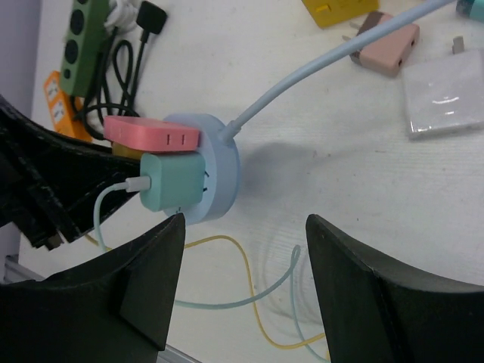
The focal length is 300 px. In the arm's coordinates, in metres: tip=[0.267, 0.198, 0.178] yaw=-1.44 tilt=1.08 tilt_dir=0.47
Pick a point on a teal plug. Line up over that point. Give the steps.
Teal plug: at (177, 175)
Spot straight below the gripper: (338, 219)
Error right in the image ≈ -0.077 m
Error up in the image ≈ 0.032 m
Image right, in the arm's axes = (cos(yaw), sin(yaw)) = (cos(-1.44), sin(-1.44)) = (0.130, -0.991)
Image up, in the arm's axes = (-sin(yaw), cos(yaw)) = (0.991, 0.130)
Move = error right * image right + error up * image up = -0.077 * (0.130, -0.991) + 0.032 * (0.991, 0.130) = (0.022, 0.080) m
Goal = tip + move = (0.267, 0.198) + (0.022, 0.080) = (0.289, 0.278) m
Length of the move = sqrt(0.022^2 + 0.080^2) = 0.083 m
Already lined up (within 0.02 m)? 0.083 >= 0.02, so no
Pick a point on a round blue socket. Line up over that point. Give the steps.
Round blue socket: at (222, 162)
Spot straight below the gripper: (338, 219)
Error right in the image ≈ -0.061 m
Error up in the image ≈ 0.045 m
Image right, in the arm's axes = (cos(yaw), sin(yaw)) = (cos(-1.44), sin(-1.44)) = (0.130, -0.991)
Image up, in the arm's axes = (-sin(yaw), cos(yaw)) = (0.991, 0.130)
Move = error right * image right + error up * image up = -0.061 * (0.130, -0.991) + 0.045 * (0.991, 0.130) = (0.037, 0.066) m
Goal = tip + move = (0.267, 0.198) + (0.037, 0.066) = (0.304, 0.264) m
Length of the move = sqrt(0.037^2 + 0.066^2) = 0.076 m
Already lined up (within 0.02 m)? 0.076 >= 0.02, so no
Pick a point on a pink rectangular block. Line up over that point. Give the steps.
Pink rectangular block: at (144, 134)
Spot straight below the gripper: (338, 219)
Error right in the image ≈ -0.078 m
Error up in the image ≈ 0.057 m
Image right, in the arm's axes = (cos(yaw), sin(yaw)) = (cos(-1.44), sin(-1.44)) = (0.130, -0.991)
Image up, in the arm's axes = (-sin(yaw), cos(yaw)) = (0.991, 0.130)
Move = error right * image right + error up * image up = -0.078 * (0.130, -0.991) + 0.057 * (0.991, 0.130) = (0.046, 0.085) m
Goal = tip + move = (0.267, 0.198) + (0.046, 0.085) = (0.313, 0.283) m
Length of the move = sqrt(0.046^2 + 0.085^2) = 0.097 m
Already lined up (within 0.02 m)? 0.097 >= 0.02, so no
